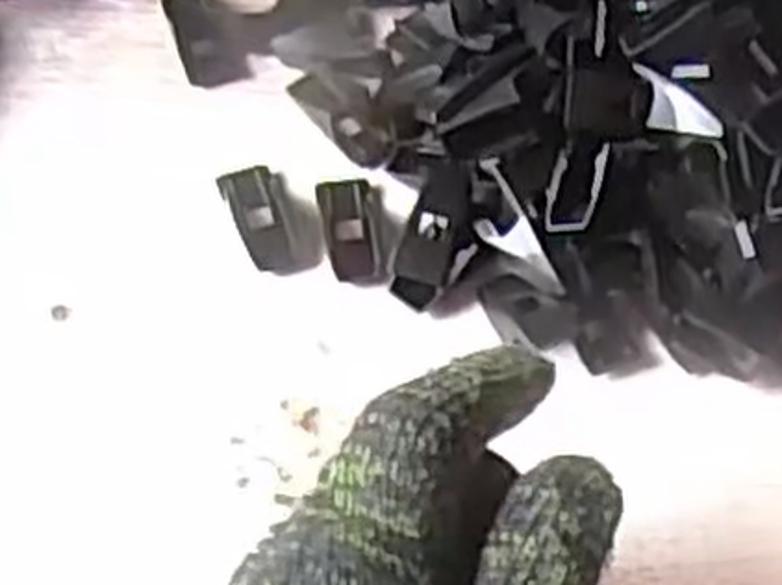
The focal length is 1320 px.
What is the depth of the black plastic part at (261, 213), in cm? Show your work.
Endpoints: (242, 168), (287, 273)
Actual size ≈ 3.7 cm
Size in the image = √((287 − 242)² + (273 − 168)²) = 114 px
Depth = focal length × actual size ÷ size in the image = 1320 × 3.7 ÷ 114 = 42.8 cm
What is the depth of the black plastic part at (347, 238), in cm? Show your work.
Endpoints: (346, 179), (363, 286)
Actual size ≈ 3.5 cm
Size in the image = √((363 − 346)² + (286 − 179)²) = 108 px
Depth = focal length × actual size ÷ size in the image = 1320 × 3.5 ÷ 108 = 42.8 cm
